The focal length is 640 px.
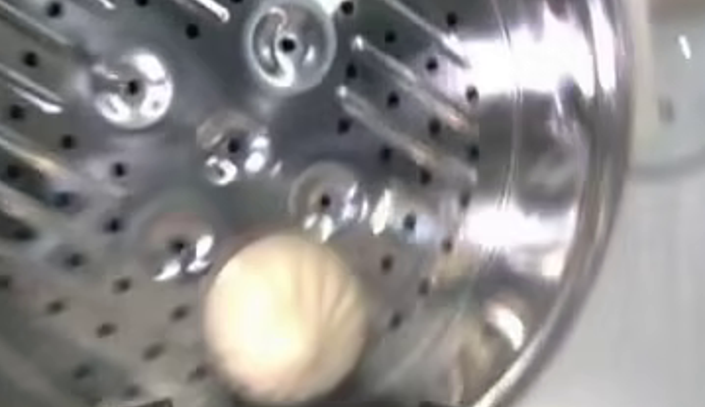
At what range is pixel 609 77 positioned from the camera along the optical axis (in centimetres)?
30.4

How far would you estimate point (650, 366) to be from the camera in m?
0.60

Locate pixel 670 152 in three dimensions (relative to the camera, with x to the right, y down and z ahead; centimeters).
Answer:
(25.9, -4.0, 57.4)

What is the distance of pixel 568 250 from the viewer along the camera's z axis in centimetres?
31.1

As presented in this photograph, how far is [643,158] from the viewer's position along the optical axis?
1.861 feet

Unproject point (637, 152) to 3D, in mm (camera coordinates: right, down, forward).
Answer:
(229, -40, 564)

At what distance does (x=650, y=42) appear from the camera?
0.55 m

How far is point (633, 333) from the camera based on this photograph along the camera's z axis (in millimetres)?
587

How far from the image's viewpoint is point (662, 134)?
569mm

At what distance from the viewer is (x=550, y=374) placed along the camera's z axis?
1.858ft

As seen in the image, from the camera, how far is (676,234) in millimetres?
587

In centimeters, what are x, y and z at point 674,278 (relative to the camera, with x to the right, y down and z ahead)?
(27.6, 6.6, 59.3)
